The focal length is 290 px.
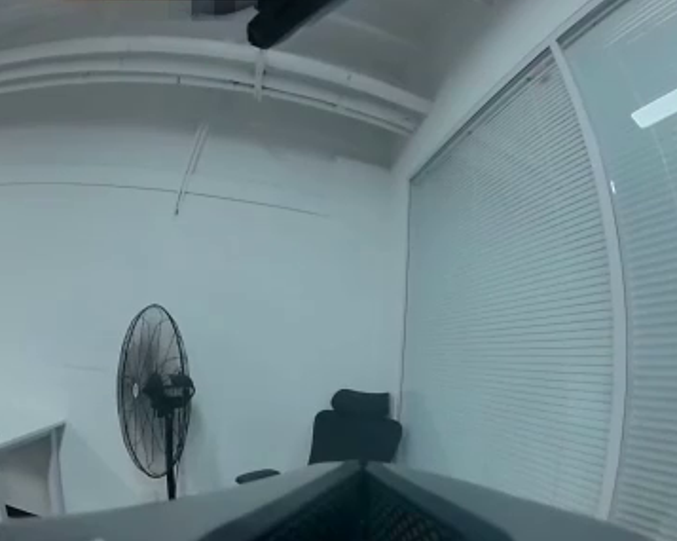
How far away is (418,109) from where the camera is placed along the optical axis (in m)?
1.644

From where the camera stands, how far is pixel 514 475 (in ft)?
2.082

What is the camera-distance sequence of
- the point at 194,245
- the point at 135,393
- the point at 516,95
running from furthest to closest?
the point at 194,245
the point at 135,393
the point at 516,95

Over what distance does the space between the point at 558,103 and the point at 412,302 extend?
1.106 meters

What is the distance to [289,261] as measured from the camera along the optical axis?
1.744 metres

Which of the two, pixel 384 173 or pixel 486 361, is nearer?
pixel 486 361

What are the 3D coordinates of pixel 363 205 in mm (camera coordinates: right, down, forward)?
(164, -443, 1968)

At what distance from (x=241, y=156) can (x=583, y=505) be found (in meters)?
2.324

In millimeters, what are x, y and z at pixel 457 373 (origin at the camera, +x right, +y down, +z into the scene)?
(477, 399, 1028)

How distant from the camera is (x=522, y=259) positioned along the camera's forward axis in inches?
33.08

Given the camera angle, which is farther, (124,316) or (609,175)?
(124,316)

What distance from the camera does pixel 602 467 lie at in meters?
0.408

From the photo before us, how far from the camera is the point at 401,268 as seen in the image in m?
1.678

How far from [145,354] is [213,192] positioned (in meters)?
1.026

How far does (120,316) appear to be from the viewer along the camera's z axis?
142.9 cm

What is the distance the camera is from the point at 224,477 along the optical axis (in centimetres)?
130.1

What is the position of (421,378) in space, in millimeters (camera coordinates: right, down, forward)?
(399, 511, 1261)

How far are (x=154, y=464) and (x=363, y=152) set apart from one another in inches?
92.57

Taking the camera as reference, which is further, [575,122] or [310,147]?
[310,147]

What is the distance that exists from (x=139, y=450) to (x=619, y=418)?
190.9 cm

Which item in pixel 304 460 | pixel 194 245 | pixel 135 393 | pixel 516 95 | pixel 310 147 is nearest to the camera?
pixel 516 95

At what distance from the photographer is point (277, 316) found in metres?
1.638

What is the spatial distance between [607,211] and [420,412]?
3.631 ft
